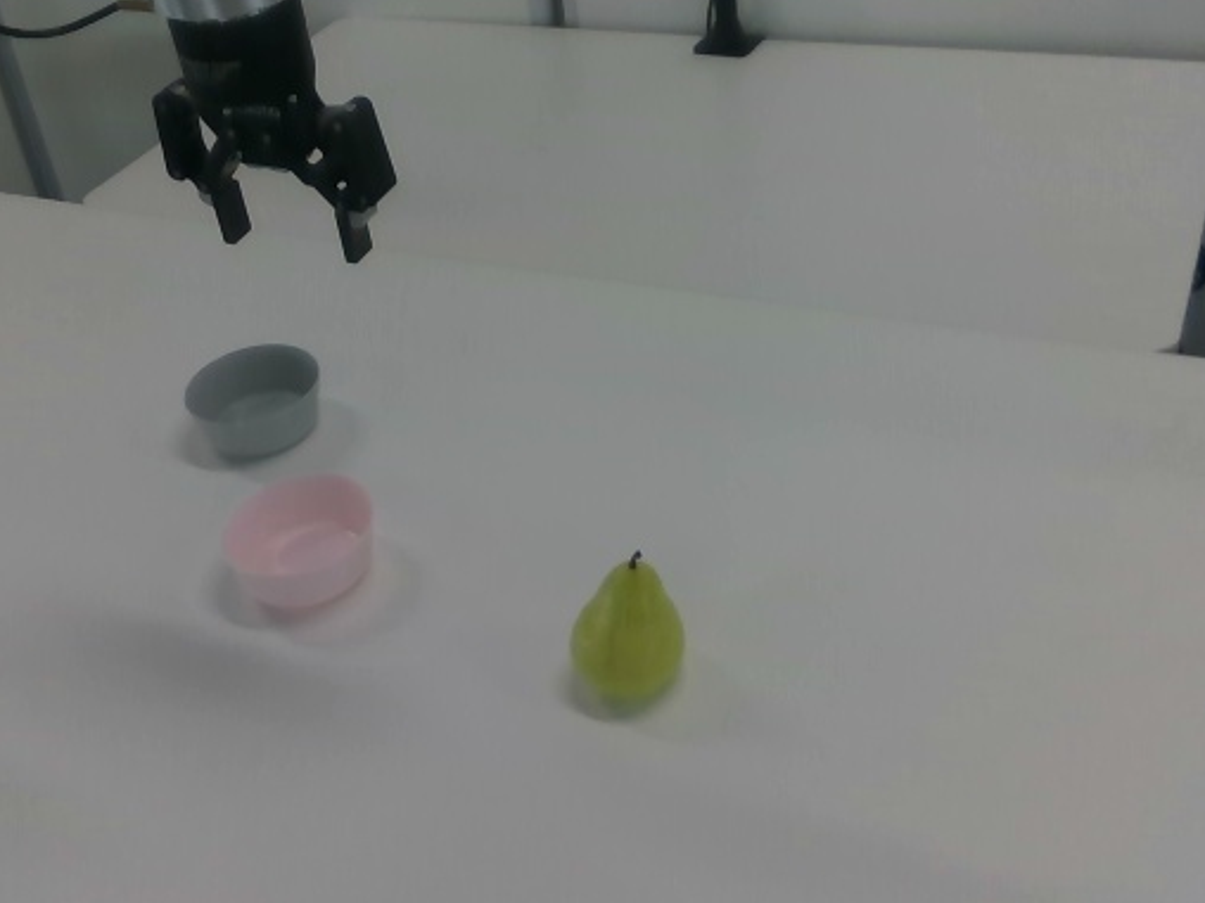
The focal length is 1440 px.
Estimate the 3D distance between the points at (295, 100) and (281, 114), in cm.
1.5
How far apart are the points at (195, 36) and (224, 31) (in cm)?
1.6
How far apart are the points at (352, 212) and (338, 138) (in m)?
0.054
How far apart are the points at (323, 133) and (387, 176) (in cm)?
4.8
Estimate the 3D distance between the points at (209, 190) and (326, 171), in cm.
9.3
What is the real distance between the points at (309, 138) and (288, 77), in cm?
4.1
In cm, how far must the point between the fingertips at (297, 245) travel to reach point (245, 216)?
4.5
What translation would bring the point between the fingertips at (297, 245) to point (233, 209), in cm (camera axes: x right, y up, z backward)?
-4.2, 2.3, -0.6
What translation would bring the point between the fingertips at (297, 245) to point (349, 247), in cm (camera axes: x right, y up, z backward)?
3.7, -0.4, 3.5
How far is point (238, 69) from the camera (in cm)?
79.7
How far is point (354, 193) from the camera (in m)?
0.842
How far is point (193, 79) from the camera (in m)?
0.812
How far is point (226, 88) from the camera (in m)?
0.804
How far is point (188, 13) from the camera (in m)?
0.774
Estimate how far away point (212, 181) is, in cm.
89.0
